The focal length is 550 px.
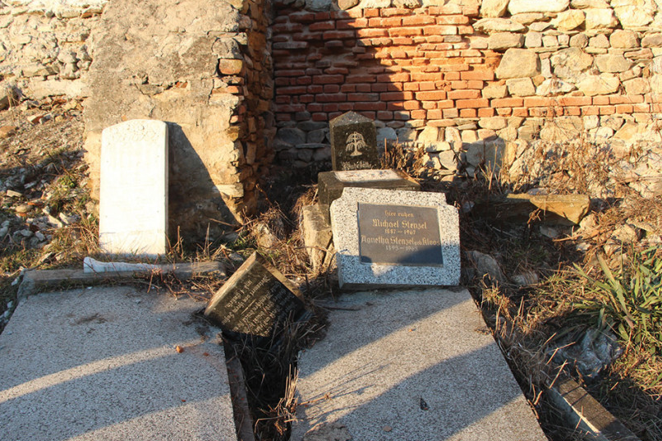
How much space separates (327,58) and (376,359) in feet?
11.0

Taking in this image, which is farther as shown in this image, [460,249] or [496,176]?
[496,176]

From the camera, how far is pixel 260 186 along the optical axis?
4878mm

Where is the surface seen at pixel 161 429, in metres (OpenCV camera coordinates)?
(-0.70, 0.86, 2.28)

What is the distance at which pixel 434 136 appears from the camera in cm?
522

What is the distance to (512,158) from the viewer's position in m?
5.14

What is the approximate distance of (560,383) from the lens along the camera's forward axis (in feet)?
9.31

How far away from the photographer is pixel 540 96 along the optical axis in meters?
5.20

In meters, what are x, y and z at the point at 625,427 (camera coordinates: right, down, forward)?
(1.38, 0.97, 2.63)

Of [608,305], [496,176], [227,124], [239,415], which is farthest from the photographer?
[496,176]

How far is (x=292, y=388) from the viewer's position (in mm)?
2642

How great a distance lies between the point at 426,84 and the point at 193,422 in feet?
12.7

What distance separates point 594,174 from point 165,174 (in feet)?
12.0

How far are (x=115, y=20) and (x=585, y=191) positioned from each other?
418cm

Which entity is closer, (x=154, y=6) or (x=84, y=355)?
(x=84, y=355)

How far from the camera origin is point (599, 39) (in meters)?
5.12

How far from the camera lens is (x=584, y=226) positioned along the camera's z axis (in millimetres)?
4588

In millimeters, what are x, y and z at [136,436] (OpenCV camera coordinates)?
(-787, 874, 2237)

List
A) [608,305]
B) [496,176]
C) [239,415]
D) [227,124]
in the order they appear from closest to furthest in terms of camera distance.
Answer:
1. [239,415]
2. [608,305]
3. [227,124]
4. [496,176]

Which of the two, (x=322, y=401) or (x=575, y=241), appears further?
(x=575, y=241)

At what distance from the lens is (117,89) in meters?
4.30

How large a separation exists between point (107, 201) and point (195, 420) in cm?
224

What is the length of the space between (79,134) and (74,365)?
10.2ft
